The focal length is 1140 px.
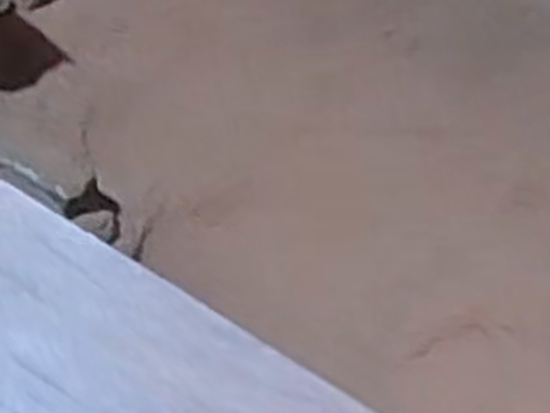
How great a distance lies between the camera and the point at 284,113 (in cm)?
131.1

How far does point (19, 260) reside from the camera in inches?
16.15

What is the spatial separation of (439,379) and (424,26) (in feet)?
1.39

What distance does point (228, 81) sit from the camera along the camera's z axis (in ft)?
4.28

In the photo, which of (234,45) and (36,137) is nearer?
(36,137)

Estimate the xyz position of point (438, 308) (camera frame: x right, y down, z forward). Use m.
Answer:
(0.176, 0.109, 1.250)

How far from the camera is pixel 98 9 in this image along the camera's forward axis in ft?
4.19

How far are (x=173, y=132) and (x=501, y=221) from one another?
0.38 metres

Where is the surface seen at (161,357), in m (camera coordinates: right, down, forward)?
(-0.039, 0.052, 0.398)

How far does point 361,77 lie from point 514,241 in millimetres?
258

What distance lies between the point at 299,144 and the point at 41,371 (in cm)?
92.7

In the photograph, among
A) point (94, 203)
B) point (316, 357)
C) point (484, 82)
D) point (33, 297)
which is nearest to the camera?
point (33, 297)

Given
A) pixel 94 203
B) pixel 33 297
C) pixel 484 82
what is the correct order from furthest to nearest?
pixel 484 82, pixel 94 203, pixel 33 297

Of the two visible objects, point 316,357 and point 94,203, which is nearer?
point 94,203

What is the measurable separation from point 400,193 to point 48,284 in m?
0.92

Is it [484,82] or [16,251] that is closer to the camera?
[16,251]

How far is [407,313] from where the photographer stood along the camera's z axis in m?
1.25

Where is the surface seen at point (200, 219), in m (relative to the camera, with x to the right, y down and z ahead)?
(-0.082, 0.014, 1.251)

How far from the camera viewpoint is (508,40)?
138.5 cm

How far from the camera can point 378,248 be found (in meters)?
1.27

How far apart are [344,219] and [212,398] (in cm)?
89.6

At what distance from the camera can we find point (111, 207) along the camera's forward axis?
1.14 metres

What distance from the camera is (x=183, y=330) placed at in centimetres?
40.3
